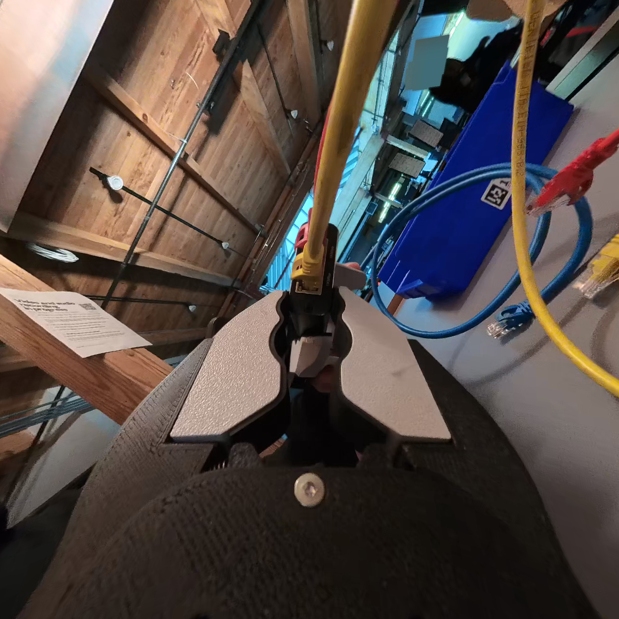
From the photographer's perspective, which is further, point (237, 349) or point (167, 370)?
point (167, 370)

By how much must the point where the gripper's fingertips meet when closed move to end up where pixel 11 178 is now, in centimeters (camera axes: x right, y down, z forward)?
(-134.0, -58.0, 102.3)

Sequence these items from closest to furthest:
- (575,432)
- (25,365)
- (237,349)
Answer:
1. (237,349)
2. (575,432)
3. (25,365)

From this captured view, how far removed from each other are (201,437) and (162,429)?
1.0 cm

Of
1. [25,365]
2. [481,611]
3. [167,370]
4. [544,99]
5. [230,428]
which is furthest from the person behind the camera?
[25,365]

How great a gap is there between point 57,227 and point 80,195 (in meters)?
0.39

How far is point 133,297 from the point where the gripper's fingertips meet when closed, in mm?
4133

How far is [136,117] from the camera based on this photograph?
2.22m

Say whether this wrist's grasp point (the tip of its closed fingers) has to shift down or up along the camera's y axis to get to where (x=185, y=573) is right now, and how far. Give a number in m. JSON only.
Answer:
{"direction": "down", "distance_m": 0.049}

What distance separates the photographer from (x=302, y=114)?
490.9 cm

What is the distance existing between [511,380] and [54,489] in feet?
14.11

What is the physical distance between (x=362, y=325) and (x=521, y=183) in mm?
125

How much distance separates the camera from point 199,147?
3.26 m

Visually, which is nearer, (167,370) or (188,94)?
(167,370)

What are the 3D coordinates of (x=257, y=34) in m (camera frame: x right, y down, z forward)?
(-0.633, -3.339, 3.155)

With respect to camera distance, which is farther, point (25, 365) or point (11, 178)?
point (25, 365)

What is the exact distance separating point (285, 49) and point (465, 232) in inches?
195.46

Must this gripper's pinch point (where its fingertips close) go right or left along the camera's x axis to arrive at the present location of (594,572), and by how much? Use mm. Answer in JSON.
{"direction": "right", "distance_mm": 100}

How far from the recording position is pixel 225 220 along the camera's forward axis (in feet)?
14.79

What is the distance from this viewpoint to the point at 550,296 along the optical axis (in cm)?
18.3

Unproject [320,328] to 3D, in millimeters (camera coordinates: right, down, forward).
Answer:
(7, 11, 149)

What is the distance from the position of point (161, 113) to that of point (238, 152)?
1428 millimetres

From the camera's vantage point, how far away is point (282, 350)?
0.350ft

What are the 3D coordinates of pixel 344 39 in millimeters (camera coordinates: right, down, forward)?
(643, -4915, 4728)

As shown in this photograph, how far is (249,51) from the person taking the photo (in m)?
3.18

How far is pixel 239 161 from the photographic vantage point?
403.6 cm

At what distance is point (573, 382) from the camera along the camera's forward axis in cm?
13.5
